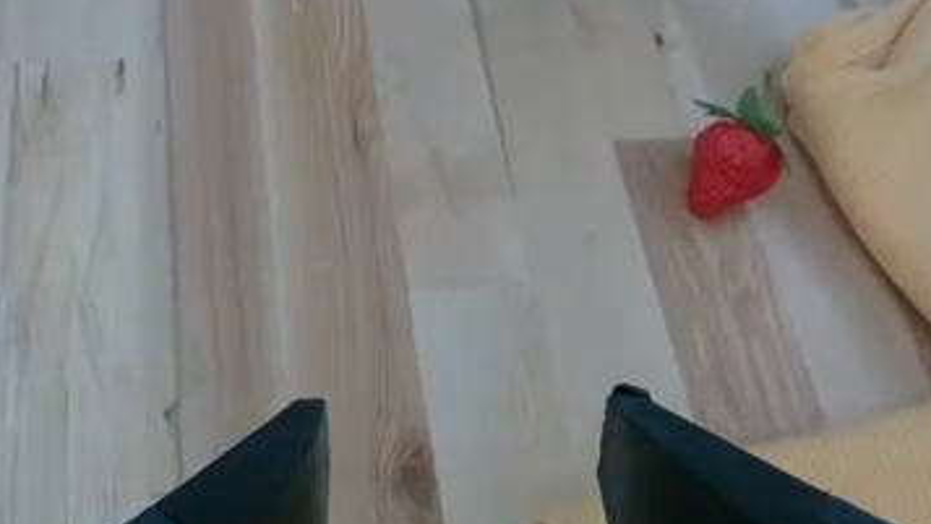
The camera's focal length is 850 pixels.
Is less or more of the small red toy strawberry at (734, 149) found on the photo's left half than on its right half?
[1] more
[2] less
2

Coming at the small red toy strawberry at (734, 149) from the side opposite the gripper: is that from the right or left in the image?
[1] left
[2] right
2

